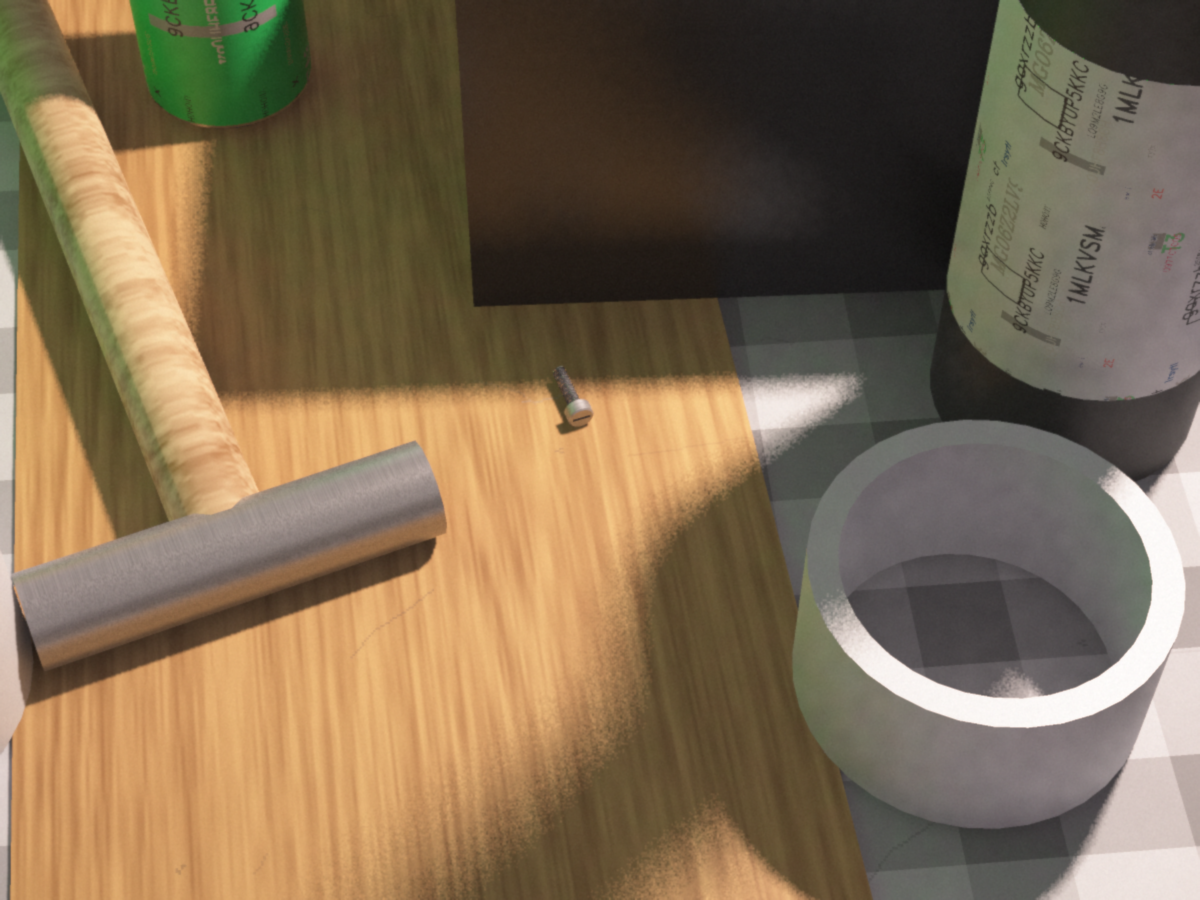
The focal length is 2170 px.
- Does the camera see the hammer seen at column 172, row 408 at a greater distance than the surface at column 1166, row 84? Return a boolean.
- True
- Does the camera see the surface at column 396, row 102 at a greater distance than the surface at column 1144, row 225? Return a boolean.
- True
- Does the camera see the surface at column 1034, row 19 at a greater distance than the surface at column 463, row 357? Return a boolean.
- False
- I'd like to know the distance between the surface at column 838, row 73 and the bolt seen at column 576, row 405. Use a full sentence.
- The vector from the surface at column 838, row 73 to the bolt seen at column 576, row 405 has a length of 11.7 cm.
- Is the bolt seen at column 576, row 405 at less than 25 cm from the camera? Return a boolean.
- False
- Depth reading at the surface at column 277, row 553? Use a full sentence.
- The surface at column 277, row 553 lies at roughly 56.1 cm from the camera.
